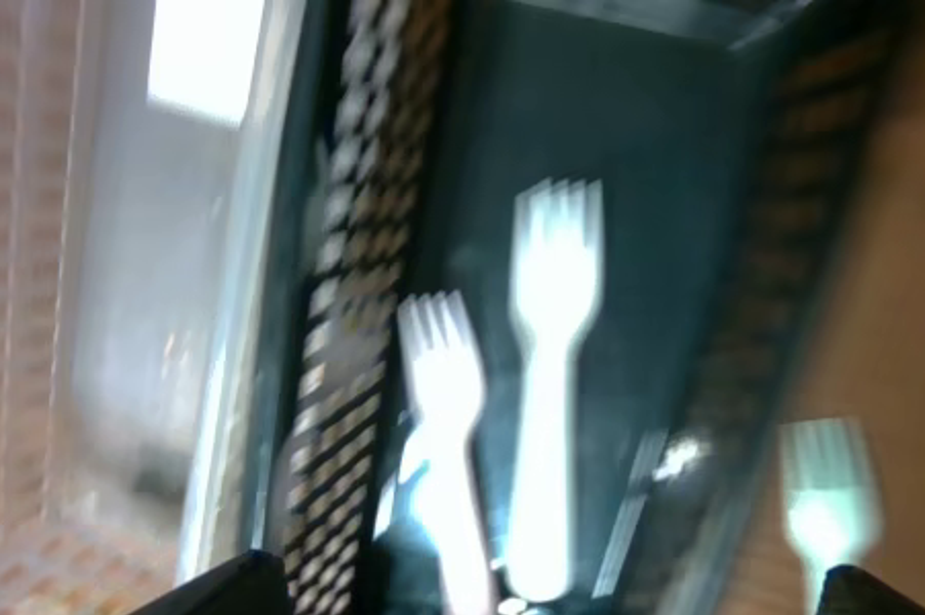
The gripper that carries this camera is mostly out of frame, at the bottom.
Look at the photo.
how much sideways and how much vertical for the gripper to target the black basket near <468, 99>
Measure in millimetres.
left: 27 mm, up: 60 mm
So is the white fork near <441, 357> left of the fingers, or right of them?
left
remaining TCP advance to the black basket? Measure in millimetres.
165 mm
